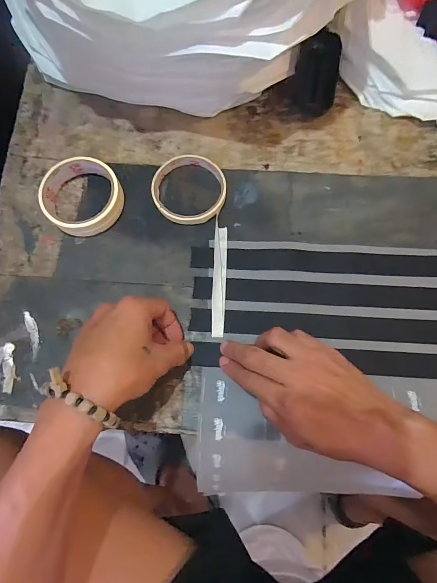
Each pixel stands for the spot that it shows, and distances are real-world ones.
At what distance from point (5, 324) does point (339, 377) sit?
0.346m

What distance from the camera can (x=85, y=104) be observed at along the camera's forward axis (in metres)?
0.425

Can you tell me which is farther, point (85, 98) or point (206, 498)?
point (206, 498)

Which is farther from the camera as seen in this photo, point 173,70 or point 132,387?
point 173,70

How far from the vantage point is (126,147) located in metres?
0.411

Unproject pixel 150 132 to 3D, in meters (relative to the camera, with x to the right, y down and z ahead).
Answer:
(-0.086, -0.200, 0.416)

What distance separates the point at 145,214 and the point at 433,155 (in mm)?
356

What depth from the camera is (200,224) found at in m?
0.384

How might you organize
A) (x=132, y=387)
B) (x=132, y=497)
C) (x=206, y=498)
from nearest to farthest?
(x=132, y=387), (x=132, y=497), (x=206, y=498)

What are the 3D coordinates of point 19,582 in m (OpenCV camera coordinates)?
(-0.133, 0.194, 0.220)

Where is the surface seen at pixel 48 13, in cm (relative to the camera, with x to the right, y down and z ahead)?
(-16.2, -26.4, 31.4)

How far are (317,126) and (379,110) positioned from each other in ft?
0.277

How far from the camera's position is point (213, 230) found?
0.382 m

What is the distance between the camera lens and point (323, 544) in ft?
2.027

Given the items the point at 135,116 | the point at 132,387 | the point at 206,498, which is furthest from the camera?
the point at 206,498

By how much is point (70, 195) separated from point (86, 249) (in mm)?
74

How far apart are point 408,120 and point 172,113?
0.975 feet

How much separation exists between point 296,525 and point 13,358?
59.3 centimetres

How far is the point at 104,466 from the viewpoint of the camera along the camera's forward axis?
0.395 metres

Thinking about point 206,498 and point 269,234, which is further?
point 206,498

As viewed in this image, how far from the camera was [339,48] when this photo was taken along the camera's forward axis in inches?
16.28

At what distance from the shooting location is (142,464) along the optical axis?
64.0 centimetres

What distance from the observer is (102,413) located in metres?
0.224
